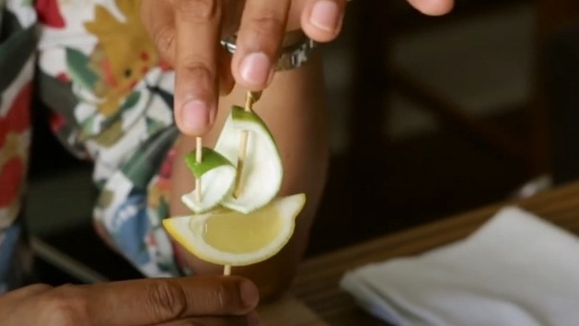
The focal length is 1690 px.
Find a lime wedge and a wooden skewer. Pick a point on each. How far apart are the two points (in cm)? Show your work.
Lime wedge: pixel (254, 161), depth ≈ 71.5 cm
Wooden skewer: pixel (241, 157), depth ≈ 70.6 cm
Difference across the image ≈ 0.6 cm
Depth difference = 71.5 − 70.6 = 0.9 cm
Straight-line distance = √(difference across the image² + depth difference²) = √(0.6² + 0.9²) = 1.1 cm
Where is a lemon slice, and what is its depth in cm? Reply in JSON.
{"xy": [238, 232], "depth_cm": 71.4}
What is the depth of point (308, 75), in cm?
84.6
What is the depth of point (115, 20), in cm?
96.4
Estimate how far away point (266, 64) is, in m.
0.695
